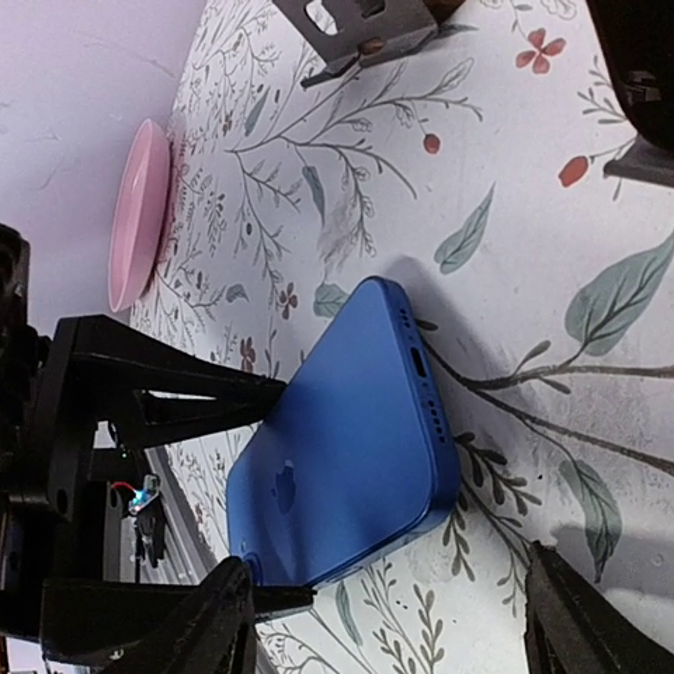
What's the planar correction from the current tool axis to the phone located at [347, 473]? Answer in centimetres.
left: 1.0 cm / up: 0.3 cm
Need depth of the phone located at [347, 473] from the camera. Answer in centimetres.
12.0 cm
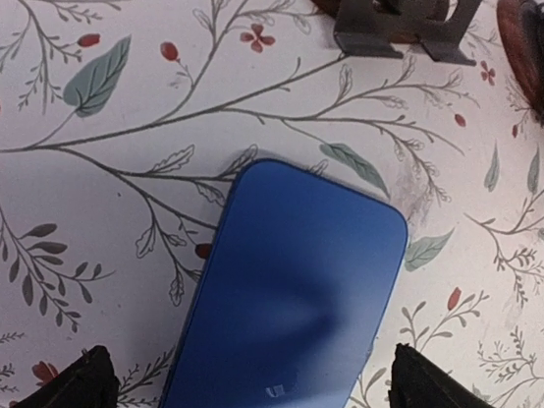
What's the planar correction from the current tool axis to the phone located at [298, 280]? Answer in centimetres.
right: 1.5 cm / up: 1.5 cm
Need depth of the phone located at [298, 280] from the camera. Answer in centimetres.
11.0 cm
